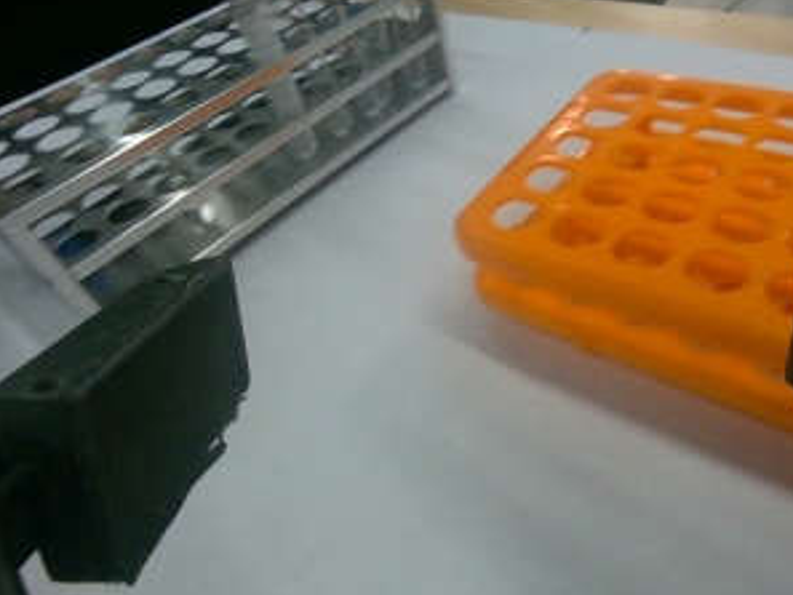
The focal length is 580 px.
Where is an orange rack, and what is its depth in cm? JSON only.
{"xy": [647, 228], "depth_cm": 18.1}
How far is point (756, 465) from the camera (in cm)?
17.2
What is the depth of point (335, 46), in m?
0.297
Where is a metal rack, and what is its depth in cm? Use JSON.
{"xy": [118, 166], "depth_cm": 22.8}
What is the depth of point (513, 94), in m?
0.358
